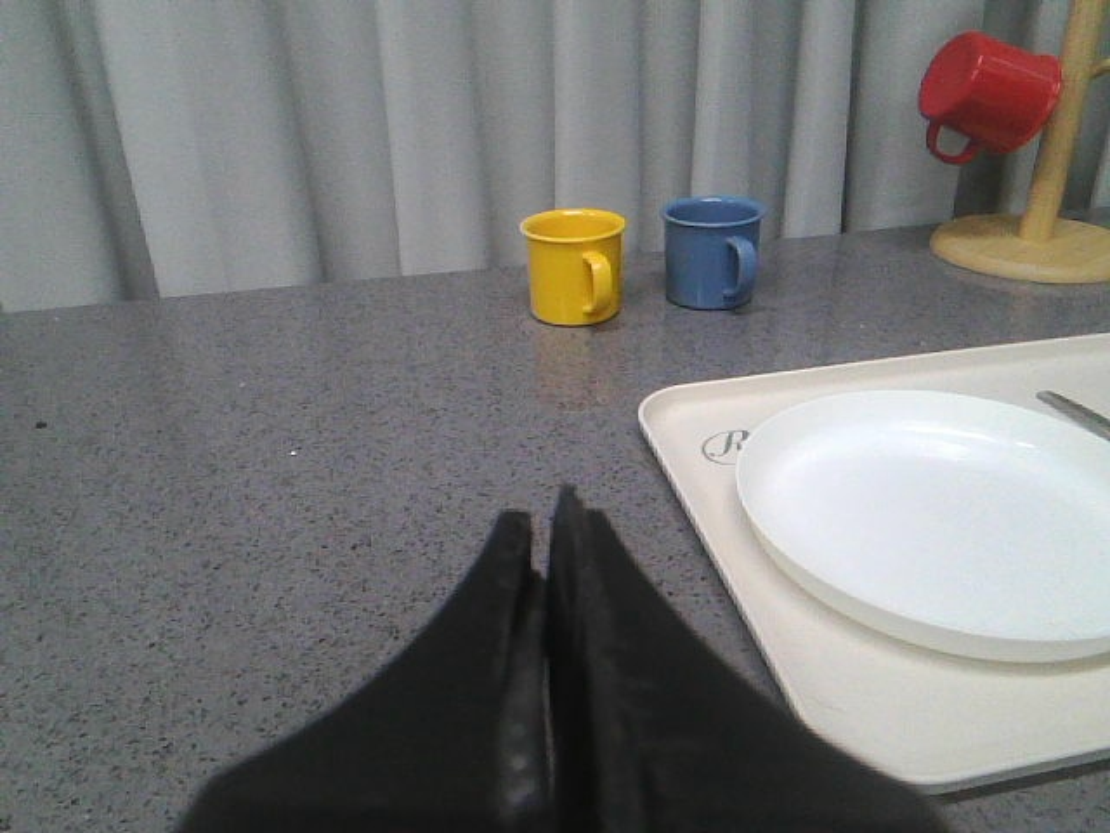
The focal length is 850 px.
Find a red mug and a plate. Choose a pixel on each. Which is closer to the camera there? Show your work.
Red mug: pixel (989, 91), depth ≈ 61.6 cm
Plate: pixel (939, 516), depth ≈ 38.8 cm
Depths: 38.8 < 61.6
Closer: plate
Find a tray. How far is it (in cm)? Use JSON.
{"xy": [942, 721], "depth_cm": 29.0}
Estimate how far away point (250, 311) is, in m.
0.670
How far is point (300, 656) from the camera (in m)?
0.331
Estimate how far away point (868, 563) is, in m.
0.361
